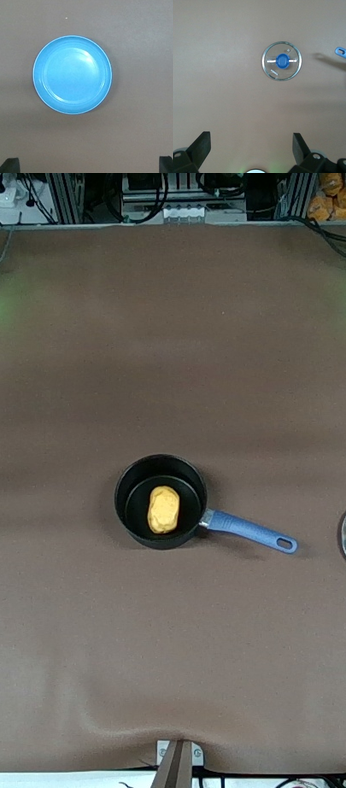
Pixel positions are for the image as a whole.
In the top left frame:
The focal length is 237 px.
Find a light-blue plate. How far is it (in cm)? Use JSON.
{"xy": [72, 76], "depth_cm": 60.3}
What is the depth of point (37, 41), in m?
0.604
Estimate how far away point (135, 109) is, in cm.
61.8
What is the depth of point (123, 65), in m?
0.609
